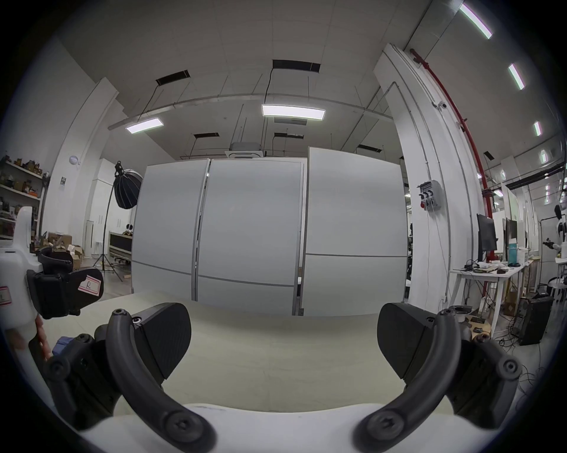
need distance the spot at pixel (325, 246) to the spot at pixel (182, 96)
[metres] 6.204 metres
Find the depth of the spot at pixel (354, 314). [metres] 1.426 metres
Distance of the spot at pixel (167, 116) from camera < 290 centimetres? no
